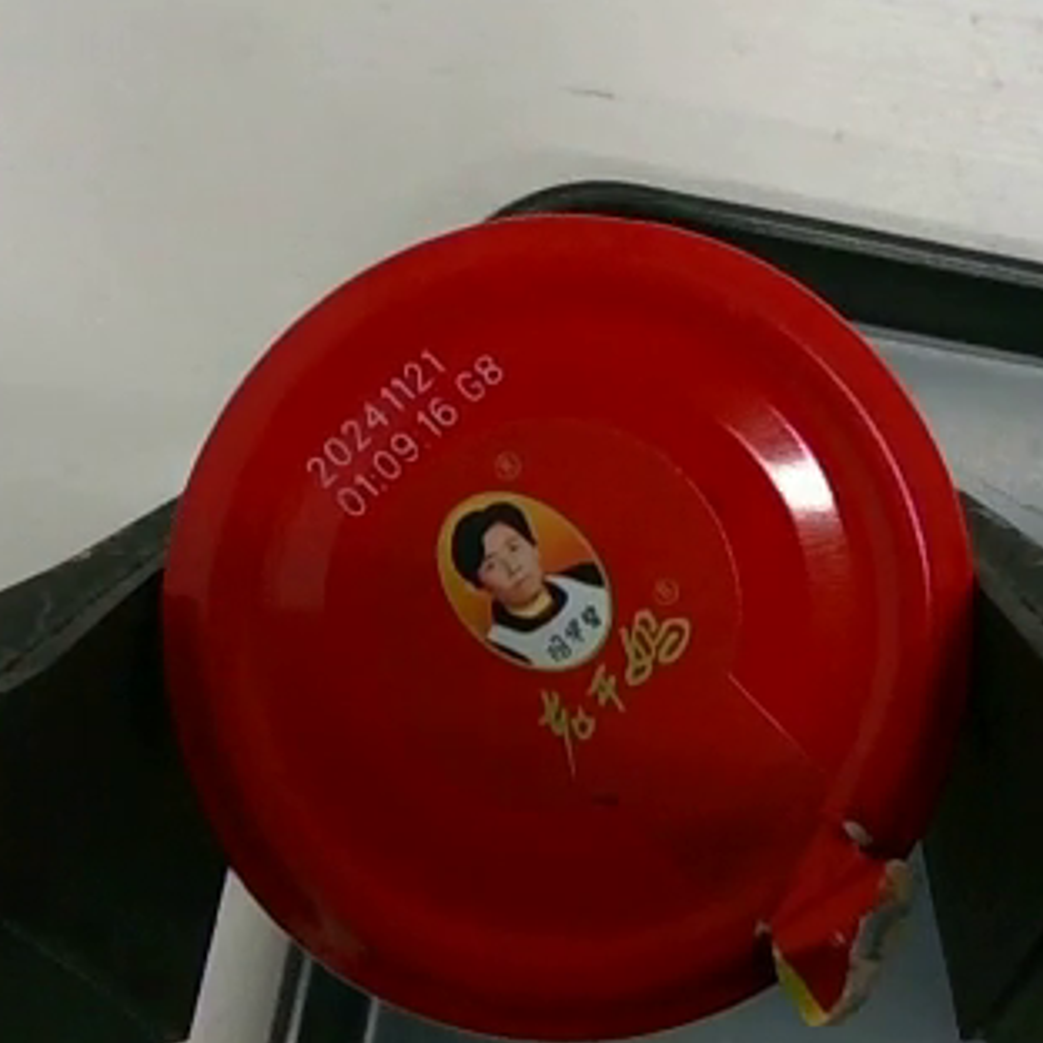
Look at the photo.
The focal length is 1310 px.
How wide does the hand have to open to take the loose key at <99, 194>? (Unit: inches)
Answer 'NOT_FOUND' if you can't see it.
NOT_FOUND

What gripper opening do I need for the red-lidded jar at <563, 600>? (Unit: inches)
Answer 'NOT_FOUND' if you can't see it.
I'd say 2.3 inches.

